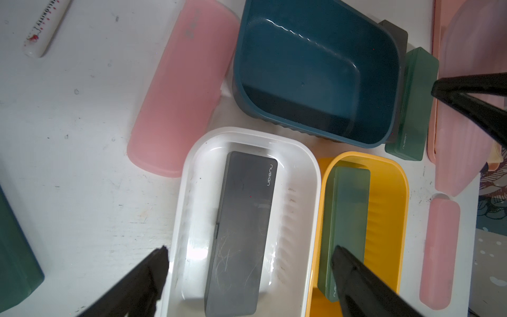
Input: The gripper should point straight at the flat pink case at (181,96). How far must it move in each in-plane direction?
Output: 8.5 centimeters left and 5.0 centimeters up in the tool frame.
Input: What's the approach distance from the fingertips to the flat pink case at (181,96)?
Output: Something like 16.4 centimeters.
